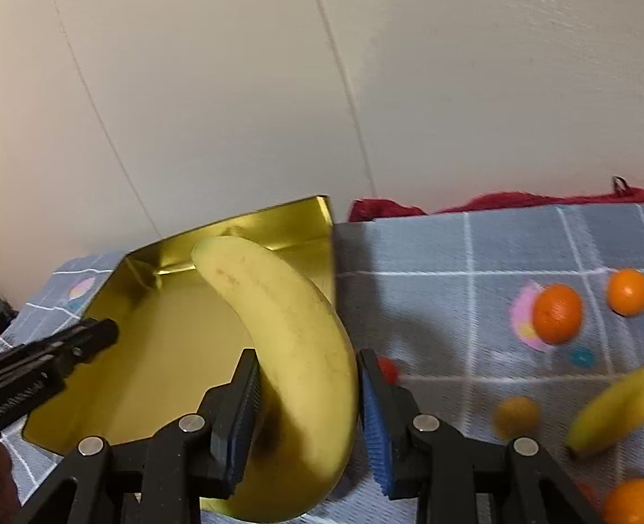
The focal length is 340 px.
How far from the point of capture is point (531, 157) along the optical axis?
30.7 centimetres

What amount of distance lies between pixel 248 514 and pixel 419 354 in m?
0.168

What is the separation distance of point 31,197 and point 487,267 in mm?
963

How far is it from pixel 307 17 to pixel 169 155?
27.8cm

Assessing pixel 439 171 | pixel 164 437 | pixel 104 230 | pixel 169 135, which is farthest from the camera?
pixel 104 230

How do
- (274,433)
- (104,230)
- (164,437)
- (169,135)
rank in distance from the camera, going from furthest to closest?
1. (104,230)
2. (169,135)
3. (274,433)
4. (164,437)

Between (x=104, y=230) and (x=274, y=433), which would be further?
(x=104, y=230)

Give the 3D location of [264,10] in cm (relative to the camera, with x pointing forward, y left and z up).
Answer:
(28.7, 5.8, 26.7)

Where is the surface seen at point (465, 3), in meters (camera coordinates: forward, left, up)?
(0.232, -0.139, 0.242)

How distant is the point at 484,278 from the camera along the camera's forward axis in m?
0.261

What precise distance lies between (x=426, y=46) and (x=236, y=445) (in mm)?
347

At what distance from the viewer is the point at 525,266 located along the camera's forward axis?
0.257 meters

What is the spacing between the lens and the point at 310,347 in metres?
0.104

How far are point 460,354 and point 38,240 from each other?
108.2 cm

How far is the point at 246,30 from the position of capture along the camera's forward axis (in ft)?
1.000

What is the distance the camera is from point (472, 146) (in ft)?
1.066

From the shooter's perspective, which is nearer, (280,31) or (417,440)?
(417,440)

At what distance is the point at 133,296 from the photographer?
0.386m

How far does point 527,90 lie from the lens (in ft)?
0.872

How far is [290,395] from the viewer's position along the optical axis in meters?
0.097

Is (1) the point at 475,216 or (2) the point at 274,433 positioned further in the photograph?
(1) the point at 475,216

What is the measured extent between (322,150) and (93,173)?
17.30 inches

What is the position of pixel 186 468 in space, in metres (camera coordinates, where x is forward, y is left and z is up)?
(0.061, 0.029, -0.046)
